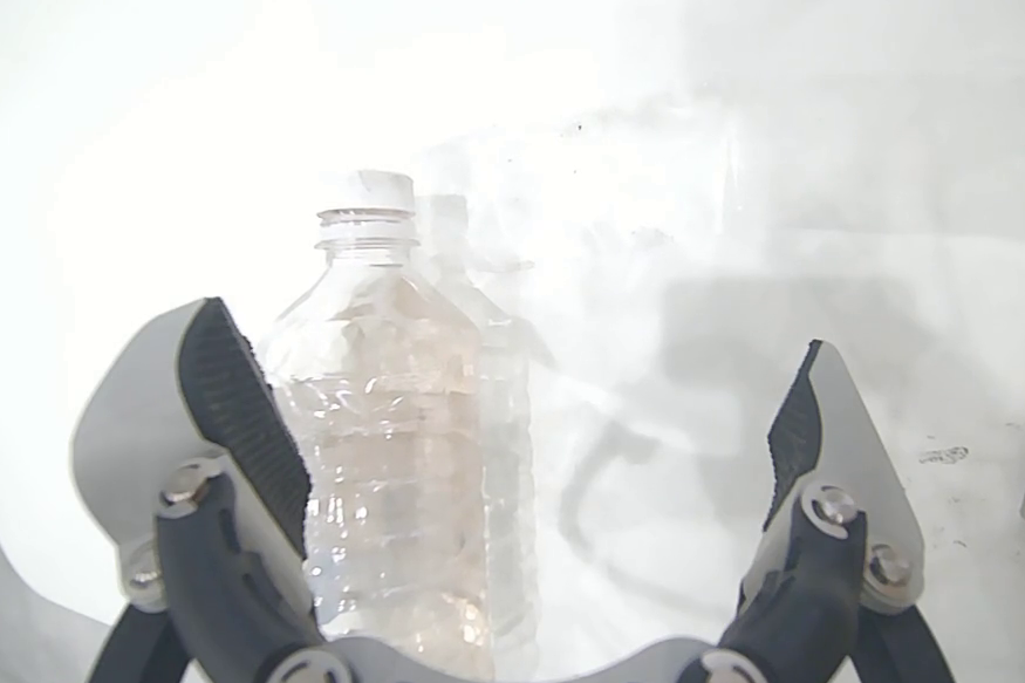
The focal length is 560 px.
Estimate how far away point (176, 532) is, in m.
0.069
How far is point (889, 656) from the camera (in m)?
0.070
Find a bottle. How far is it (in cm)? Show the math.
Location: (504, 410)
Edges: (461, 197), (536, 636)
Size in pixels = √((536 - 461)² + (636 - 197)²) = 445 px
Real size ≈ 16.3 cm
Distance = focal length · real size / size in pixels = 560 · 16.3 / 445 = 20.5 cm
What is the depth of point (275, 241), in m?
0.220
